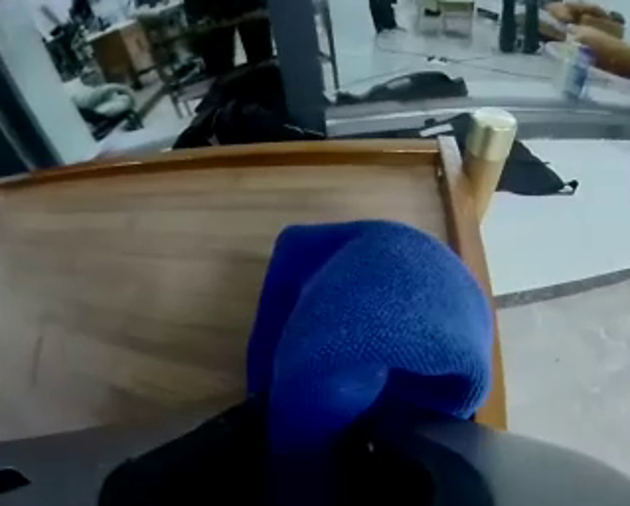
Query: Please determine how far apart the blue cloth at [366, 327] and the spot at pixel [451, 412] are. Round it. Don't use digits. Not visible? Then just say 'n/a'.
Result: four centimetres
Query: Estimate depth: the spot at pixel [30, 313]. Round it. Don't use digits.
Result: seventeen centimetres
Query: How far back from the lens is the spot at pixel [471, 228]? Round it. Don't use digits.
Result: fourteen centimetres
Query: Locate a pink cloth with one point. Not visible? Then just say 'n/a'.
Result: n/a
